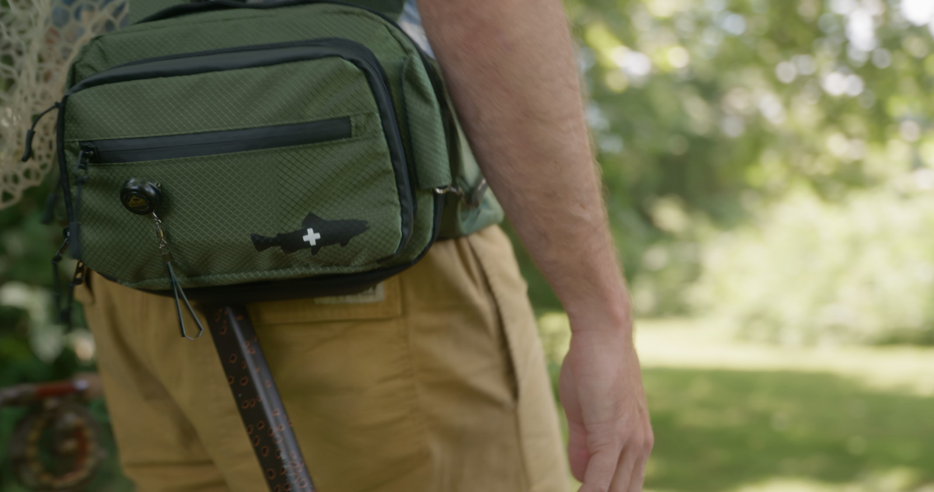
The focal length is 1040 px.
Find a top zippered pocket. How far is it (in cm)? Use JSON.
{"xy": [238, 147], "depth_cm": 79.3}
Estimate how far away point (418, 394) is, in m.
0.887
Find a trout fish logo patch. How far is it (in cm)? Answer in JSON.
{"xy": [312, 235], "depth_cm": 79.5}
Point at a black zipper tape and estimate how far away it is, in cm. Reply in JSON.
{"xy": [219, 142], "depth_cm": 79.5}
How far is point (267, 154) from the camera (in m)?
0.791
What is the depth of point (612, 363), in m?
0.837
